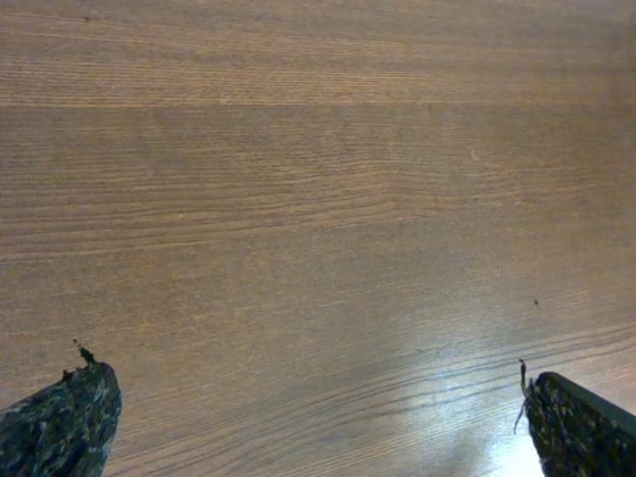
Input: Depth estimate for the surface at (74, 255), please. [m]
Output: 0.294 m.
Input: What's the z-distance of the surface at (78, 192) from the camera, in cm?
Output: 29.9 cm.
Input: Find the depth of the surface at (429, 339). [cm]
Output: 37.2 cm.
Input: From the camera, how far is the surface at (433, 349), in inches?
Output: 14.7 in.
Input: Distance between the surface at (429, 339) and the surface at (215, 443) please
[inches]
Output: 7.5 in.
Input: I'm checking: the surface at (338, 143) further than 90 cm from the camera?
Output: Nope.
